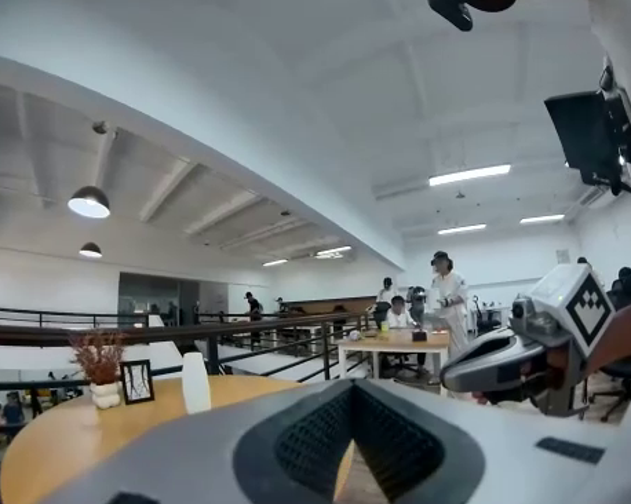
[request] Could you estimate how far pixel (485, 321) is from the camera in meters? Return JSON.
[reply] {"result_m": 3.55}
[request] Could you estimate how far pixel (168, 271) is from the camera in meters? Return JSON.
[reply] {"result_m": 5.16}
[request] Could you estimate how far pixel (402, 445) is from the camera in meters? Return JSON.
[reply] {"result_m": 0.05}
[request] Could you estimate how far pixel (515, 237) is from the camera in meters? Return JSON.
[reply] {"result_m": 3.82}
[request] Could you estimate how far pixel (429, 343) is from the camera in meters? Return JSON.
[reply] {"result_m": 1.25}
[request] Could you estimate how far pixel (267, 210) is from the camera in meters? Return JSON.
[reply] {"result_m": 4.66}
